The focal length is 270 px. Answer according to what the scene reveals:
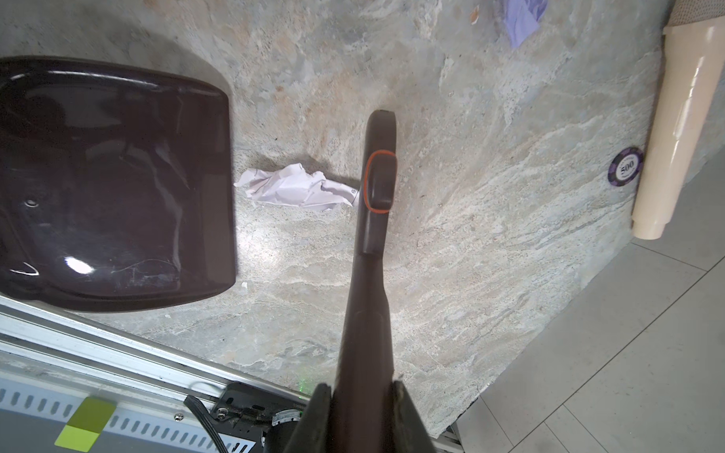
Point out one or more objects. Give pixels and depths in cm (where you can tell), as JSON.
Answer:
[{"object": "dark dustpan", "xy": [109, 176], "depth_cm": 20.2}, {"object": "crumpled white scrap", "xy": [290, 188], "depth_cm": 24.5}, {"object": "brush", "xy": [373, 254]}]

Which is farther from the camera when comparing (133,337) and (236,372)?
(236,372)

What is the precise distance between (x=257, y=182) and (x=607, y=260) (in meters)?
0.44

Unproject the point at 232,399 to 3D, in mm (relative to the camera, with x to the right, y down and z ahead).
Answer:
(-153, 190, 294)

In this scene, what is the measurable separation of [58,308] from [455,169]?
395mm

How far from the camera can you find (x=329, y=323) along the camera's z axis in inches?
11.91

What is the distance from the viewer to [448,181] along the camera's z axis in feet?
0.91

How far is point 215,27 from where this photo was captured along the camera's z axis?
0.652ft

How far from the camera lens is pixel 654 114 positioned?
303 mm

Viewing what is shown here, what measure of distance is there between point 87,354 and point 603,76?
56.8cm

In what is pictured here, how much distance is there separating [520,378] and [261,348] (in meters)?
0.42

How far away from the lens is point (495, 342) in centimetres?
37.2

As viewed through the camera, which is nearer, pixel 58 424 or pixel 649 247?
pixel 58 424

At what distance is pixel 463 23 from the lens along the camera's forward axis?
0.24 m

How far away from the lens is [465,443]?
0.45 metres

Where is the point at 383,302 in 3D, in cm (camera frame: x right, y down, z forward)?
(0.8, 3.0, 11.0)

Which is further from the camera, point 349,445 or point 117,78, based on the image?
point 117,78

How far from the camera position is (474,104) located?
0.849ft
